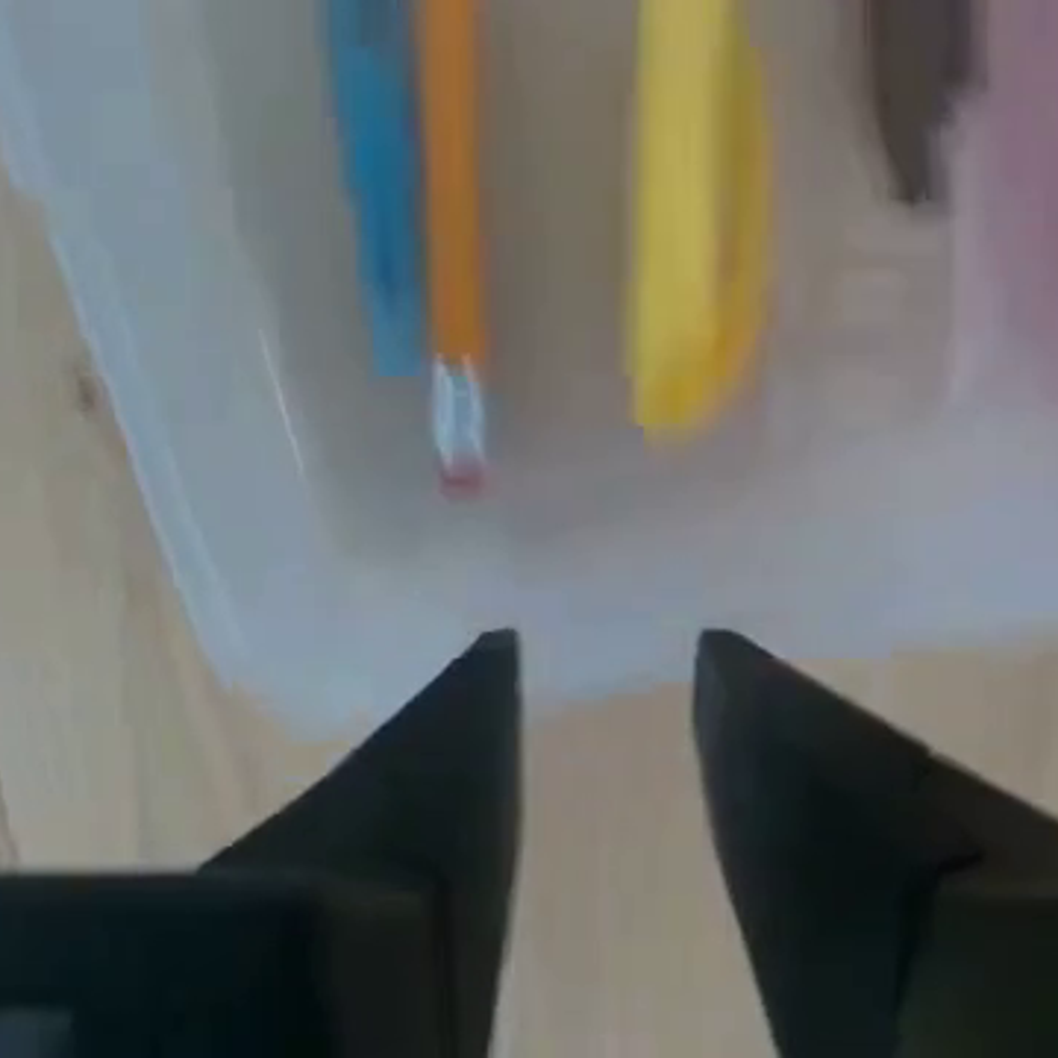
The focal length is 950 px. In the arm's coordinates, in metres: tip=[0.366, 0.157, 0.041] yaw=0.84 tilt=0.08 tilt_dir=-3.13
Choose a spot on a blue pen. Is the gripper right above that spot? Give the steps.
Blue pen: at (368, 180)
Spot straight below the gripper: (594, 560)
Gap right in the picture ≈ -0.032 m
Gap up in the picture ≈ 0.056 m
Picture right, in the arm's axes = (cos(yaw), sin(yaw)) = (cos(0.84), sin(0.84)) = (0.667, 0.745)
Picture up, in the arm's axes = (-sin(yaw), cos(yaw)) = (-0.745, 0.667)
Move = gap right × picture right + gap up × picture up = -0.032 × (0.667, 0.745) + 0.056 × (-0.745, 0.667) = (-0.063, 0.014) m
Target = tip + move = (0.366, 0.157) + (-0.063, 0.014) = (0.303, 0.171) m
Distance to move = √((-0.063)² + 0.014²) = 0.065 m
Lined up (within 0.02 m)? 0.065 ≥ 0.02, so no
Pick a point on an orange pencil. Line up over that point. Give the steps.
Orange pencil: at (451, 207)
Spot straight below the gripper: (594, 560)
Gap right in the picture ≈ -0.020 m
Gap up in the picture ≈ 0.053 m
Picture right, in the arm's axes = (cos(yaw), sin(yaw)) = (cos(0.84), sin(0.84)) = (0.667, 0.745)
Picture up, in the arm's axes = (-sin(yaw), cos(yaw)) = (-0.745, 0.667)
Move = gap right × picture right + gap up × picture up = -0.020 × (0.667, 0.745) + 0.053 × (-0.745, 0.667) = (-0.053, 0.020) m
Target = tip + move = (0.366, 0.157) + (-0.053, 0.020) = (0.313, 0.177) m
Distance to move = √((-0.053)² + 0.020²) = 0.057 m
Already lined up (within 0.02 m)? 0.057 ≥ 0.02, so no
